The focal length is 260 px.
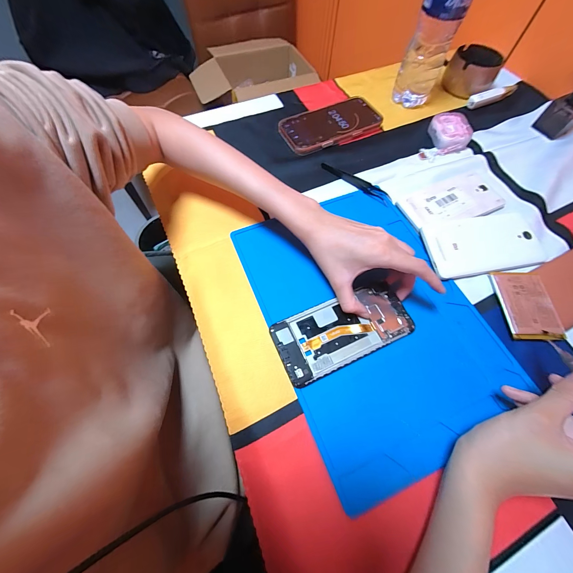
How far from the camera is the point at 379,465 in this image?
23.9 cm

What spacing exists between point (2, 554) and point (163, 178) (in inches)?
15.57

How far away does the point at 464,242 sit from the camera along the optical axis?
0.330 m

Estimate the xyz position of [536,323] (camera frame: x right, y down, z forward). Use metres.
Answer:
(0.278, 0.041, 0.292)

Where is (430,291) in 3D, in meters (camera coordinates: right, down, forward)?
(0.171, 0.006, 0.312)

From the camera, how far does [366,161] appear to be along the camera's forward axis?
413 millimetres

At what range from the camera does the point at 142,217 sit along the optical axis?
1.023 meters

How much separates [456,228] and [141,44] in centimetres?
130.9

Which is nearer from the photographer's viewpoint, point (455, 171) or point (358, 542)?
point (358, 542)

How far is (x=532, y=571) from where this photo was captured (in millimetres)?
210

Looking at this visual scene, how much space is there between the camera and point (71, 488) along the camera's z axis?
7.16 inches

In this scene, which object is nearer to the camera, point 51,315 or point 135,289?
point 51,315

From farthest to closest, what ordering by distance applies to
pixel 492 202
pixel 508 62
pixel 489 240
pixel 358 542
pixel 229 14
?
pixel 229 14
pixel 508 62
pixel 492 202
pixel 489 240
pixel 358 542

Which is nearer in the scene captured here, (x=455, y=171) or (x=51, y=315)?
(x=51, y=315)

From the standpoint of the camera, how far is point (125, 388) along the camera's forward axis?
0.272 metres

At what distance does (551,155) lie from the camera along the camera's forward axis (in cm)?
42.5

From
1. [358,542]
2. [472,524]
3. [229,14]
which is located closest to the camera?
[472,524]

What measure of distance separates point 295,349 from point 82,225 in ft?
0.739

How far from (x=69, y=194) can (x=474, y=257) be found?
16.61 inches

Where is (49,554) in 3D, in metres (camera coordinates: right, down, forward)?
(-0.139, 0.157, 0.154)

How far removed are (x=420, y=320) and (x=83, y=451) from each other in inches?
13.30

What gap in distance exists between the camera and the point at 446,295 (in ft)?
1.026

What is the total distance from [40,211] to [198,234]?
16.6cm
